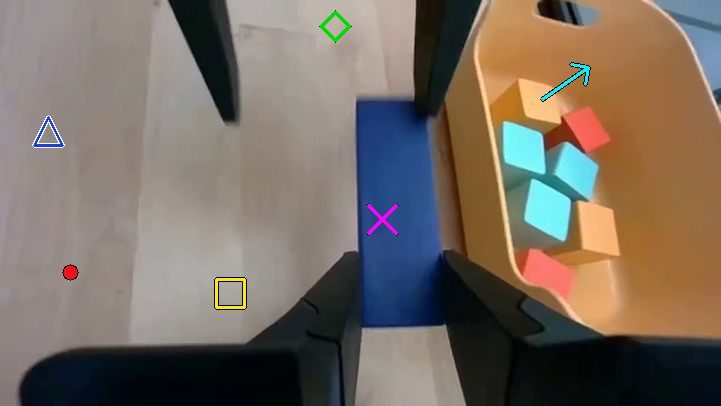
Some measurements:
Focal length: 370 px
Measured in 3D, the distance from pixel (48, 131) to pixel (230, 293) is 114 millimeters.
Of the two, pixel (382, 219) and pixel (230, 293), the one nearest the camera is pixel (382, 219).
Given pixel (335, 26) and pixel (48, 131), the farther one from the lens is pixel (335, 26).
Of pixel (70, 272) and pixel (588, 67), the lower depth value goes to pixel (70, 272).
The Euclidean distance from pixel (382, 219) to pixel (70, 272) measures 141 millimeters.
